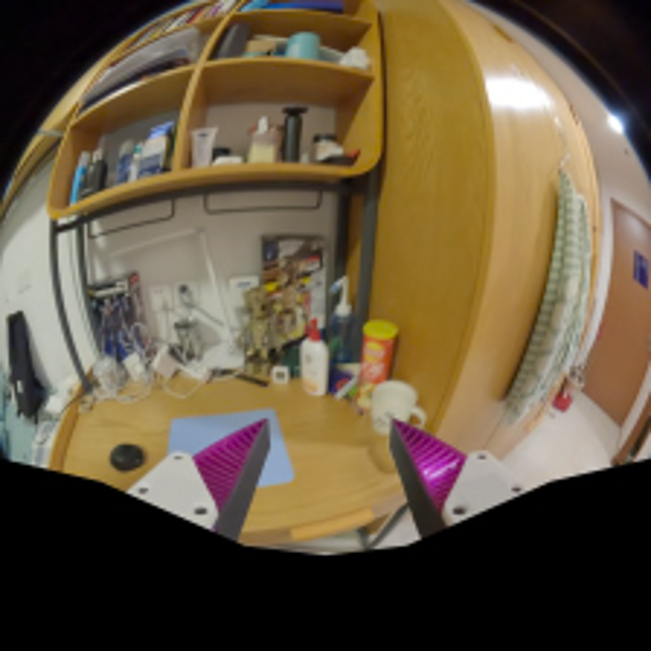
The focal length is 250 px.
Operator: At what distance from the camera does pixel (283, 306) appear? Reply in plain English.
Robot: From the viewpoint of this photo, pixel (283, 306) is 77 centimeters away.
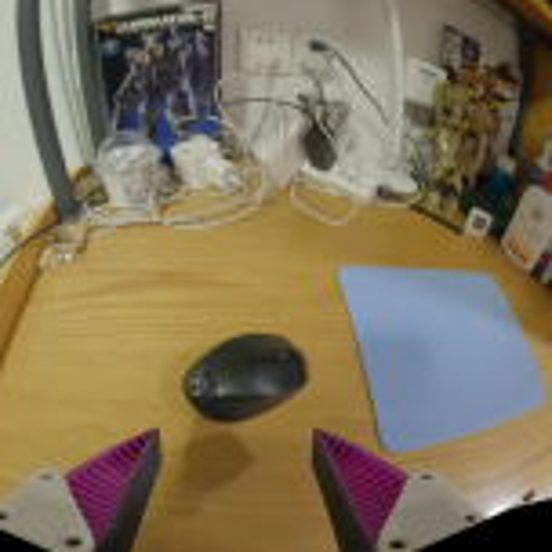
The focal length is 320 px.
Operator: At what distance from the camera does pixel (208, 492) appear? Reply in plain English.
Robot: From the viewpoint of this photo, pixel (208, 492) is 19 centimeters away.
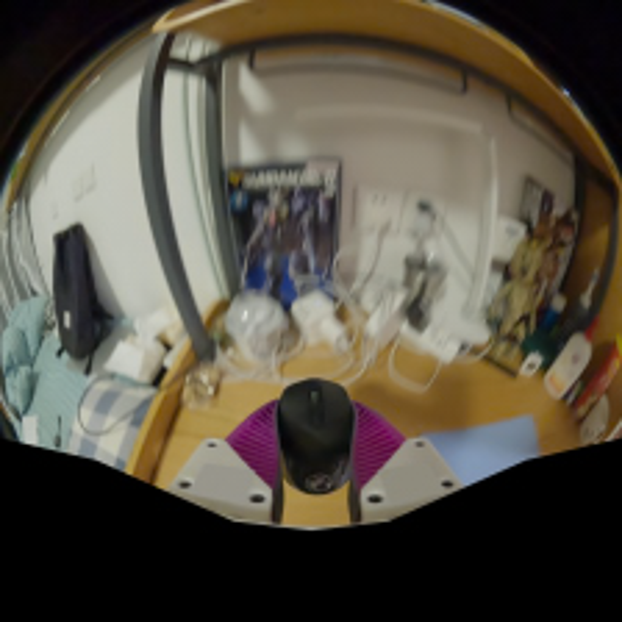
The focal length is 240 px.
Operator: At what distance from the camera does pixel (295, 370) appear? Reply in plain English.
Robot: From the viewpoint of this photo, pixel (295, 370) is 40 centimeters away.
